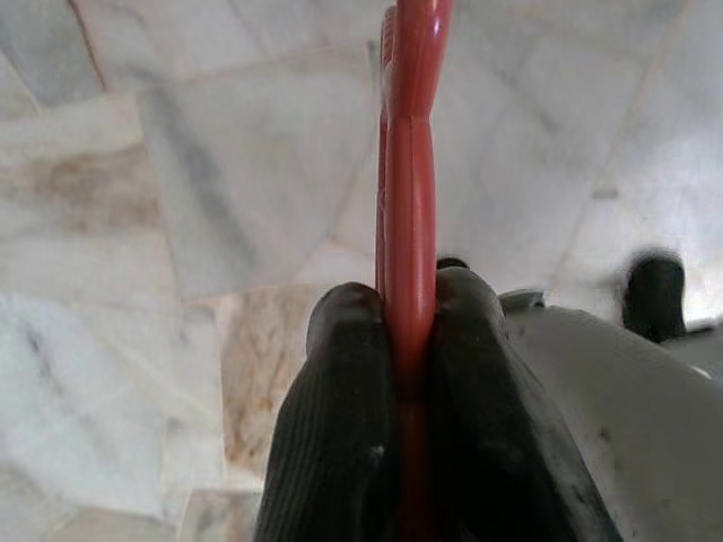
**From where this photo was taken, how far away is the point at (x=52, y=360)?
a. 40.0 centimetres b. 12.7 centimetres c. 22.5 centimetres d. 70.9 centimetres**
d

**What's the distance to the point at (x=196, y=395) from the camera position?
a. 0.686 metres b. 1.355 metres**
a

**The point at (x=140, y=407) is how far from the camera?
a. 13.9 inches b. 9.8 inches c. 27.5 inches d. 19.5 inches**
c

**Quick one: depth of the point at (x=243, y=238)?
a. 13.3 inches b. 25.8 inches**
b

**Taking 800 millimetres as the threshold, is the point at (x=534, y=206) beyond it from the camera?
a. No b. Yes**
a

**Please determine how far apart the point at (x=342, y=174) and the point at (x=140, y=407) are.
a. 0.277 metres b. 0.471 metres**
b

